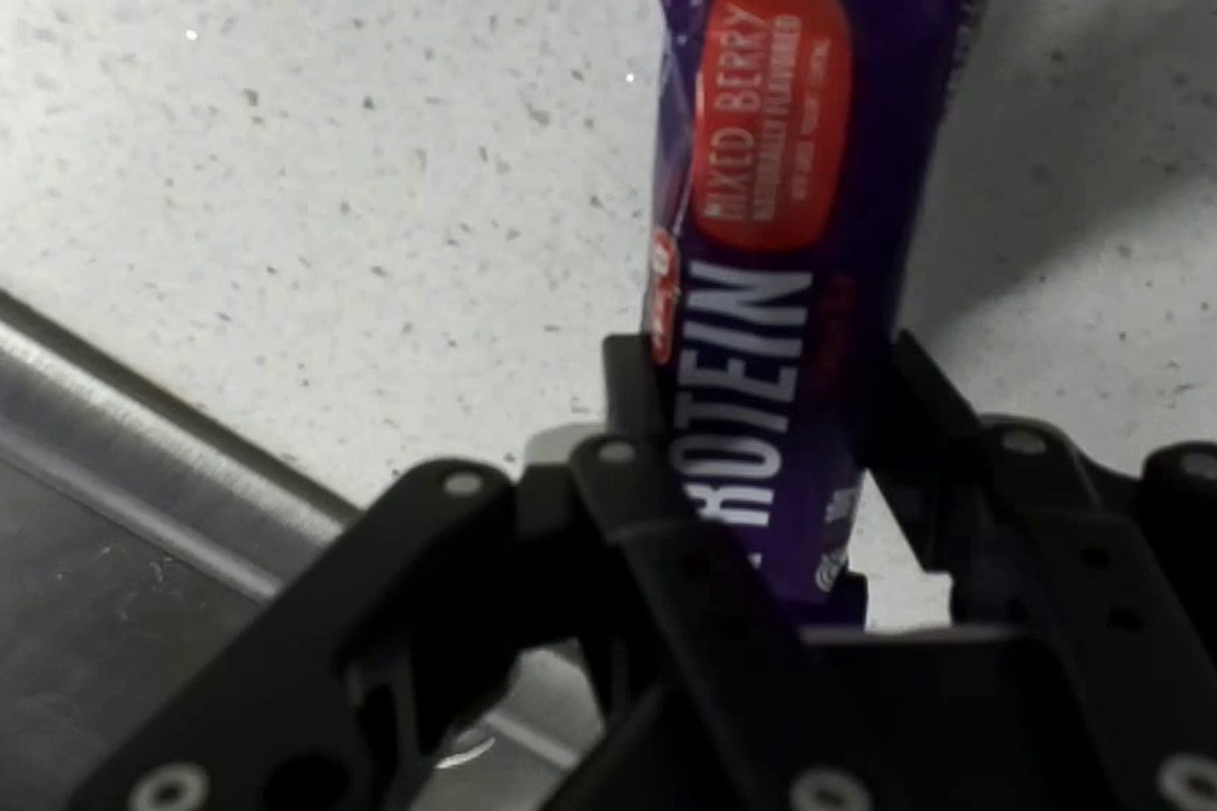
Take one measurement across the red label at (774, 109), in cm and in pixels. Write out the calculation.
True size ≈ 1.8 cm
Edge pixels: (696, 106), (847, 113)
Apparent size = √((847 − 696)² + (113 − 106)²) = 151 px
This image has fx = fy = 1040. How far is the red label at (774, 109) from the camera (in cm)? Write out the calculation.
Distance = focal length × true size / apparent size = 1040 × 1.8 / 151 = 12.4 cm
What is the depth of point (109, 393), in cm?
22.9
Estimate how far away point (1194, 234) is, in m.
0.190
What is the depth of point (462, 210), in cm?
20.0
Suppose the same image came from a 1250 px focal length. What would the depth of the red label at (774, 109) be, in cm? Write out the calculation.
Distance = focal length × true size / apparent size = 1250 × 1.8 / 151 = 14.9 cm
